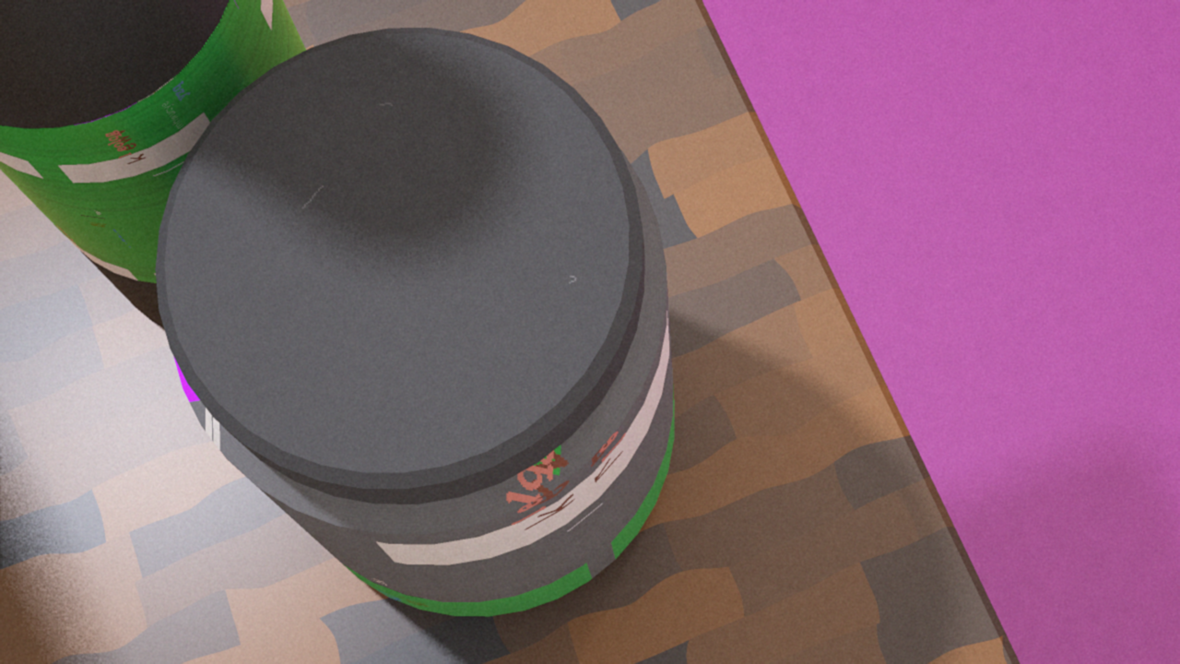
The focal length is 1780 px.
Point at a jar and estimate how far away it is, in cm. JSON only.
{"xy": [427, 315], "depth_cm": 26.8}
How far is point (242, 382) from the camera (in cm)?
26.7
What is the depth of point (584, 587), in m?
0.368
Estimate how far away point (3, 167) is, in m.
0.307
